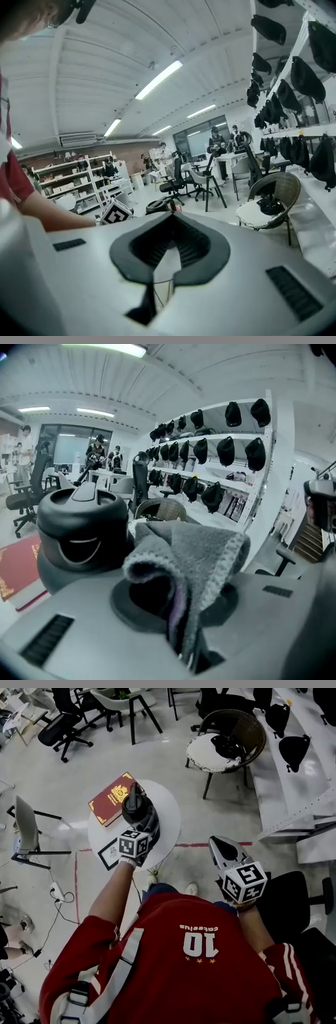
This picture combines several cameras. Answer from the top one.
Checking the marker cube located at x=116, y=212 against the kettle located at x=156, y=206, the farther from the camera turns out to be the kettle.
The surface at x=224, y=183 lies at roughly 247 centimeters from the camera.
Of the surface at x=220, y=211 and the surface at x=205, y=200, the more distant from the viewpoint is the surface at x=205, y=200.
